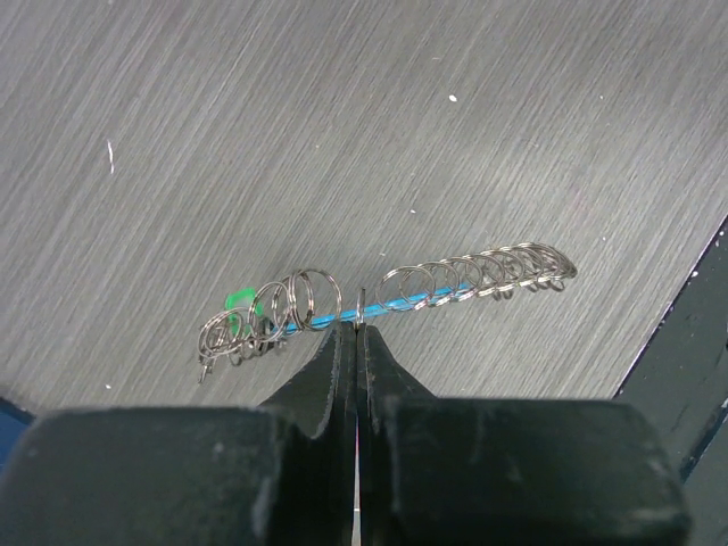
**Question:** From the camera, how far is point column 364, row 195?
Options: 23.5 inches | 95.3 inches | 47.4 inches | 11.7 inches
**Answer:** 11.7 inches

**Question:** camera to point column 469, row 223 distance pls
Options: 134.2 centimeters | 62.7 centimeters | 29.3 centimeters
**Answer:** 29.3 centimeters

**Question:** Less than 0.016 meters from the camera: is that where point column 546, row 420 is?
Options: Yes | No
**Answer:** No

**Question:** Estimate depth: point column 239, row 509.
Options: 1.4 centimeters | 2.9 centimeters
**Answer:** 2.9 centimeters

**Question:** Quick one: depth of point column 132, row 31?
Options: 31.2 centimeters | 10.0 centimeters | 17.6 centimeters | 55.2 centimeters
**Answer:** 31.2 centimeters

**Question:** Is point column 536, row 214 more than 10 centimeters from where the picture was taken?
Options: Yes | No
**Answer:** Yes

